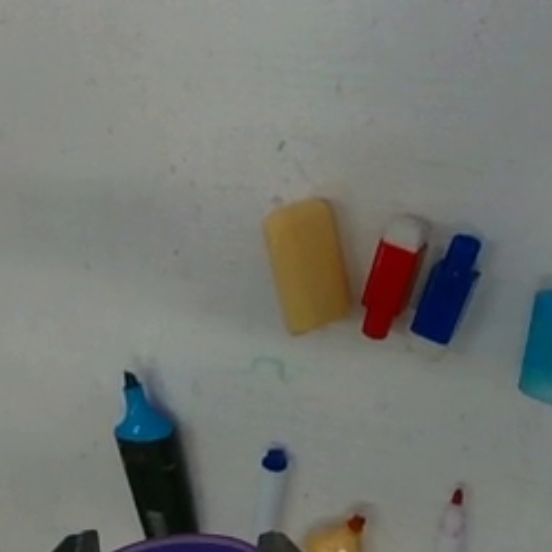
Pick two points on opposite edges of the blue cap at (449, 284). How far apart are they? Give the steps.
Physical size ≈ 3.4 cm
Opposite edges: (428, 338), (469, 235)
Size in pixels = √((469 − 428)² + (338 − 235)²) = 111 px
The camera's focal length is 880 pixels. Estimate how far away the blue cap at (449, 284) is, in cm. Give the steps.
Depth = focal length × physical size / size in pixels = 880 × 3.4 / 111 = 27.0 cm
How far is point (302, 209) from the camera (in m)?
0.277
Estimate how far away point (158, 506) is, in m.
0.363
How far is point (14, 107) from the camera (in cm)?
33.7
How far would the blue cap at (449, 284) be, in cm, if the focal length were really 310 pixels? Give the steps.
Depth = focal length × physical size / size in pixels = 310 × 3.4 / 111 = 9.5 cm
